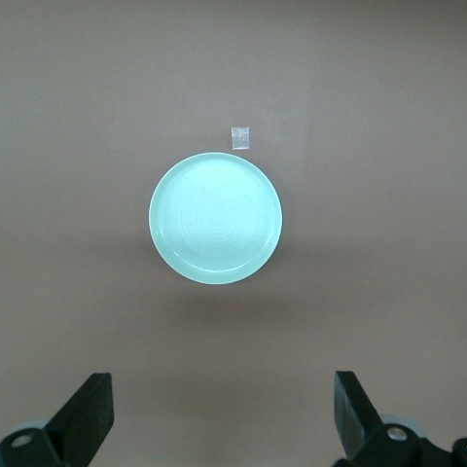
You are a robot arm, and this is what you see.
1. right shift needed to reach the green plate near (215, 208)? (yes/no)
No.
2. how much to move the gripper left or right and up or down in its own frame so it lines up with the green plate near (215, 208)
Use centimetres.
3.5 centimetres left and 7.0 centimetres up.
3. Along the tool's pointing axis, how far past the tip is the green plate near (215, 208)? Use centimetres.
~37.9 centimetres.
